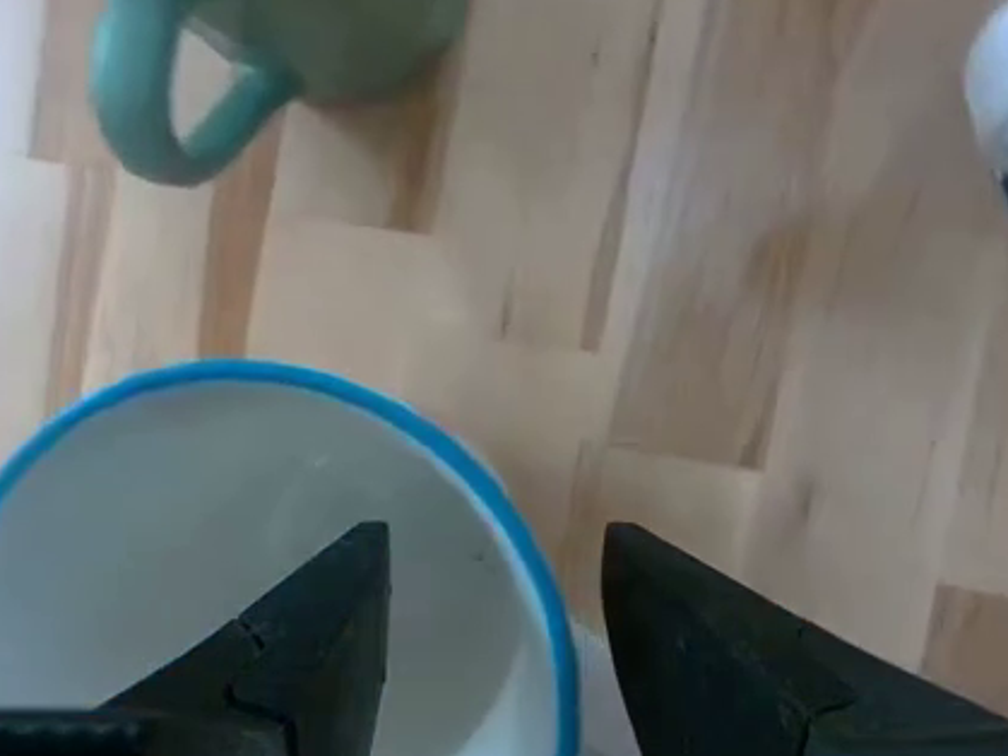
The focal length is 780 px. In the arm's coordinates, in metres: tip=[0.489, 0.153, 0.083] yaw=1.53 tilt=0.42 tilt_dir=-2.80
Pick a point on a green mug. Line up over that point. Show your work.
Green mug: pixel (330, 42)
Where the gripper would land: (535, 512)
Error right in the image ~ -0.039 m
Error up in the image ~ 0.098 m
Image right, in the arm's axes = (cos(yaw), sin(yaw)) = (cos(1.53), sin(1.53)) = (0.041, 0.999)
Image up, in the arm's axes = (-sin(yaw), cos(yaw)) = (-0.999, 0.041)
Move = error right * image right + error up * image up = -0.039 * (0.041, 0.999) + 0.098 * (-0.999, 0.041) = (-0.100, -0.035) m
New position = tip + move = (0.489, 0.153) + (-0.100, -0.035) = (0.389, 0.118) m
Distance to move = sqrt((-0.100)**2 + (-0.035)**2) = 0.106 m
Already lined up (within 0.02 m)? 0.106 >= 0.02, so no
